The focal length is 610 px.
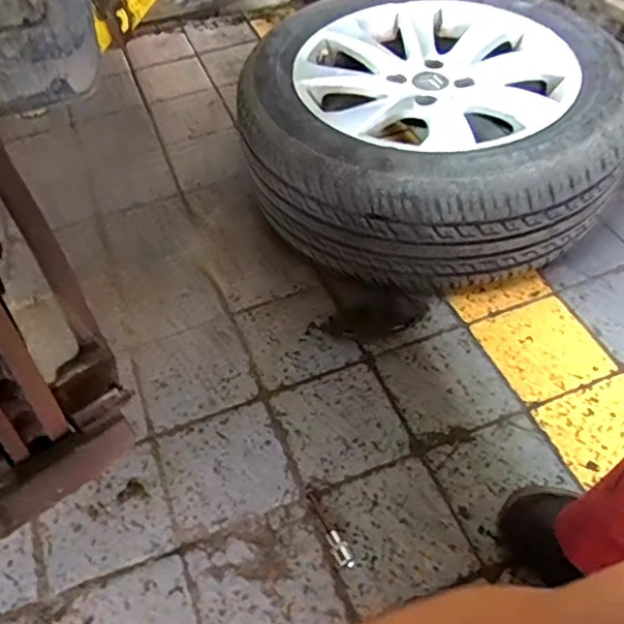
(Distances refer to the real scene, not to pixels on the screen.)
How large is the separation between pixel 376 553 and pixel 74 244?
0.709m

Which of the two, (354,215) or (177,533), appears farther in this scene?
(354,215)

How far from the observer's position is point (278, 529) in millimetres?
708

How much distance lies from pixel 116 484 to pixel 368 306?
16.53 inches

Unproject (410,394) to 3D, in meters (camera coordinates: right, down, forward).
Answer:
(0.132, 0.110, 0.811)

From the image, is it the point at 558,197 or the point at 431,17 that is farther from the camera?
the point at 431,17

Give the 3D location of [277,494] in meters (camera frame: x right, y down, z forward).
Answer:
(-0.042, 0.221, 0.732)

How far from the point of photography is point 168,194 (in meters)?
1.097

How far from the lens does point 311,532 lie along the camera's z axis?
0.702m

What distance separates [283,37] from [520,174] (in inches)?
18.99

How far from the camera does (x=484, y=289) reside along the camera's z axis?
0.910 metres

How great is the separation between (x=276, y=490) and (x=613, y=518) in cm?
38.0

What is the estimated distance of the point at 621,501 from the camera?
476 millimetres

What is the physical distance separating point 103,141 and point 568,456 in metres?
1.022

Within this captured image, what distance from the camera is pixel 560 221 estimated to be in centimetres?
83.1

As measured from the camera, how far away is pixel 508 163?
0.774 meters

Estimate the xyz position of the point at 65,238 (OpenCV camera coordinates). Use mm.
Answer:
(-428, -128, 1048)

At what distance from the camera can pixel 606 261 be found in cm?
93.7

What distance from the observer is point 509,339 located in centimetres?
85.8

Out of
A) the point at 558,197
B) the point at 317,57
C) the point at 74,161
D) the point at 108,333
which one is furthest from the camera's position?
the point at 74,161

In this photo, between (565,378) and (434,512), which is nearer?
(434,512)

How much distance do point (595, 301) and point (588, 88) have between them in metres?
0.301

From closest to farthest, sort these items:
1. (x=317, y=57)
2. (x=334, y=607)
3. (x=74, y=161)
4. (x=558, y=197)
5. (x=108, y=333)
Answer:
(x=334, y=607) < (x=558, y=197) < (x=108, y=333) < (x=317, y=57) < (x=74, y=161)
